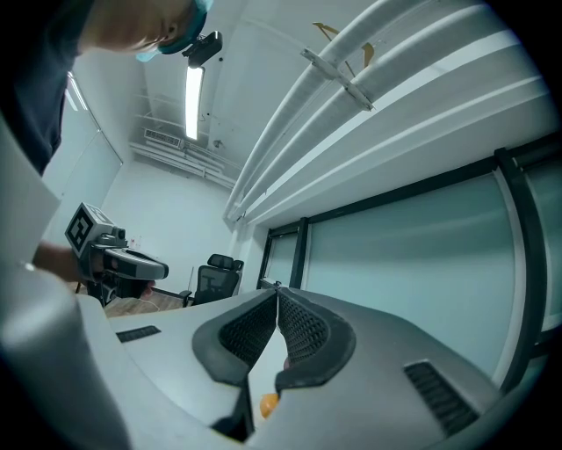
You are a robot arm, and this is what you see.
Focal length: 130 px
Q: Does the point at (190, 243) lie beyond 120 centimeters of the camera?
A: yes
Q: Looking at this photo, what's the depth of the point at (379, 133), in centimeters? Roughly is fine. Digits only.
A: 59
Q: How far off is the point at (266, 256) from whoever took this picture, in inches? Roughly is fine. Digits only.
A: 86
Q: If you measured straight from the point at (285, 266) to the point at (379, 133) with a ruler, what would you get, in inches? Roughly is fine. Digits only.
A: 65
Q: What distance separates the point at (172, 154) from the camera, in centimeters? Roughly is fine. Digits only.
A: 218
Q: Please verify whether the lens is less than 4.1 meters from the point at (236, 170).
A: yes
